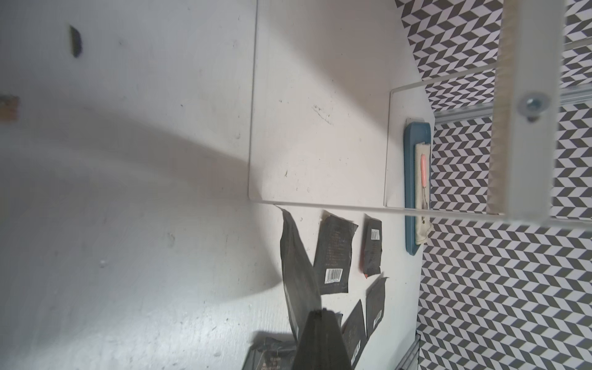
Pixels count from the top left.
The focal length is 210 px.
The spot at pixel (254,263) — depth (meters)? 0.172 m
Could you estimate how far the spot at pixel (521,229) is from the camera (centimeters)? 61.5 cm
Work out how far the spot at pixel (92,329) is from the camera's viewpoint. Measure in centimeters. 10.0 cm
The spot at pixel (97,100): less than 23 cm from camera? yes
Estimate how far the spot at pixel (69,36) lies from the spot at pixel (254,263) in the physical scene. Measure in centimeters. 15.5 cm
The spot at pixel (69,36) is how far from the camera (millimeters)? 91 mm
